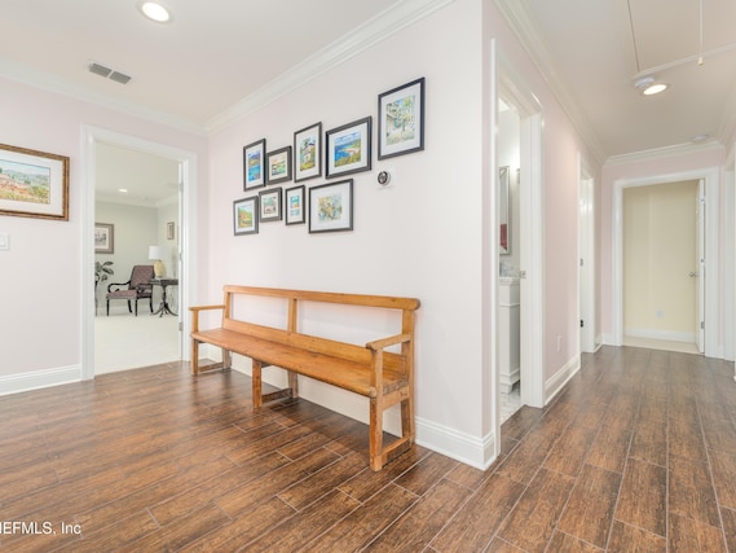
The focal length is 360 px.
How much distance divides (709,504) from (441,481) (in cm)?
109

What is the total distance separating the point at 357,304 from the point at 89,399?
7.00 ft

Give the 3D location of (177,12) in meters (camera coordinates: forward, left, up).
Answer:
(2.09, 1.14, 1.57)

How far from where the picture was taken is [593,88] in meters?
3.02

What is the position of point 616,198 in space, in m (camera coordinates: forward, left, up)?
(4.82, -3.25, 1.02)

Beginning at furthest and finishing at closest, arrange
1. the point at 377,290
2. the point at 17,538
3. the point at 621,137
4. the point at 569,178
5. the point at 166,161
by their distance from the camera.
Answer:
1. the point at 166,161
2. the point at 621,137
3. the point at 569,178
4. the point at 377,290
5. the point at 17,538

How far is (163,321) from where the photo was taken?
6441 millimetres

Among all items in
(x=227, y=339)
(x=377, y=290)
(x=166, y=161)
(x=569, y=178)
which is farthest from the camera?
(x=166, y=161)

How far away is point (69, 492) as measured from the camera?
150 centimetres

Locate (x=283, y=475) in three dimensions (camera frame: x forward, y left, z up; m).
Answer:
(1.67, 0.40, -0.94)

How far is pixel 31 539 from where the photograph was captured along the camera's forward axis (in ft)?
4.05

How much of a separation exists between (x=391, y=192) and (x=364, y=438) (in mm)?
1450

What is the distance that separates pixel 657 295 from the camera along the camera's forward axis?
17.6 ft

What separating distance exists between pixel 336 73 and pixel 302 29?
0.33m

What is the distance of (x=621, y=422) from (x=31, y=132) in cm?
478

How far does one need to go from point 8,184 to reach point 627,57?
4.63 metres

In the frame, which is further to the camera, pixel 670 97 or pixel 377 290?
pixel 670 97

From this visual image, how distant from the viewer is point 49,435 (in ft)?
6.53

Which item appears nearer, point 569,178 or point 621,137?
point 569,178

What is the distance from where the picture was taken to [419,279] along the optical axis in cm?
202

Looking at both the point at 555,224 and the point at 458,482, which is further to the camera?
the point at 555,224

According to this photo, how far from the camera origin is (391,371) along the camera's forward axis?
6.58 feet

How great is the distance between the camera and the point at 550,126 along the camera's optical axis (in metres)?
2.84
